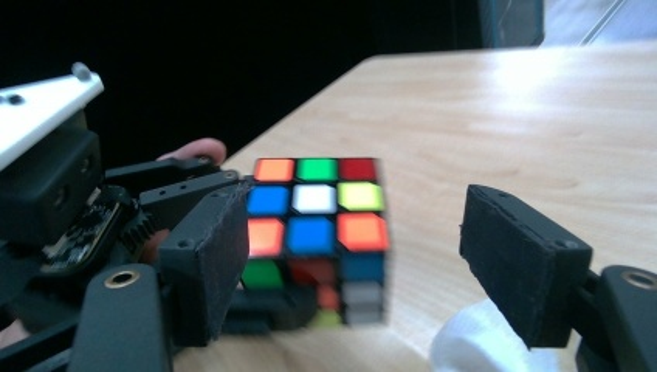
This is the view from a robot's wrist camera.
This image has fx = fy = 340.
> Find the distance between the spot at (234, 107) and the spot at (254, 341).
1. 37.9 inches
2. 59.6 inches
1
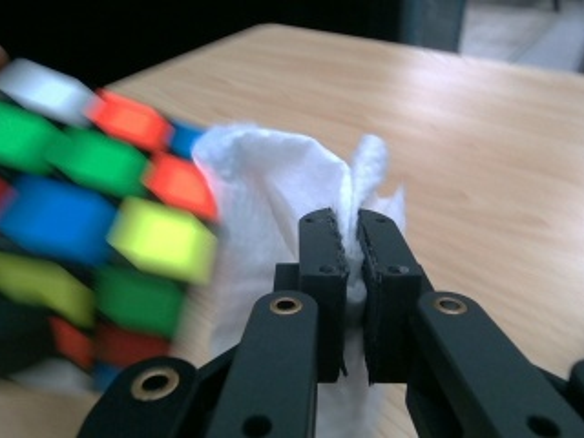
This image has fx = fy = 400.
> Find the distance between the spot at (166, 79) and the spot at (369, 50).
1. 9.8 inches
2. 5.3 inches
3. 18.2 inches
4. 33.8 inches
1
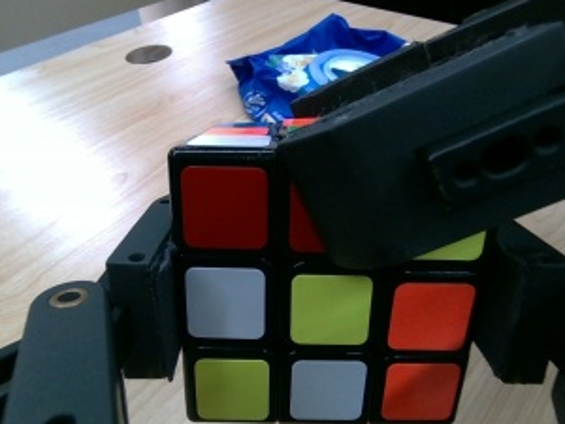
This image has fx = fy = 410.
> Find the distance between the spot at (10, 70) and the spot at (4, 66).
0.7 inches
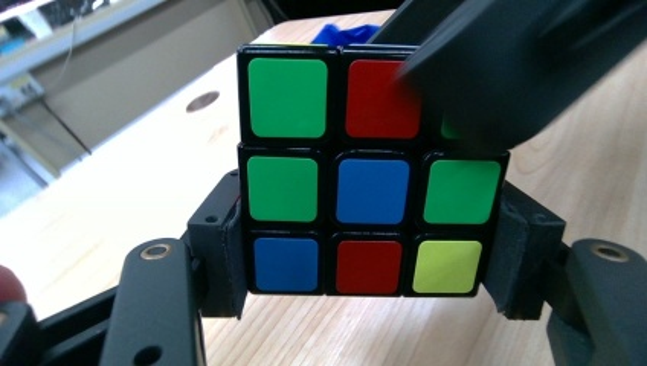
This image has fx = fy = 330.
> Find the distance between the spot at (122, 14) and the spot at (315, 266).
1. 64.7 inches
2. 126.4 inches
1
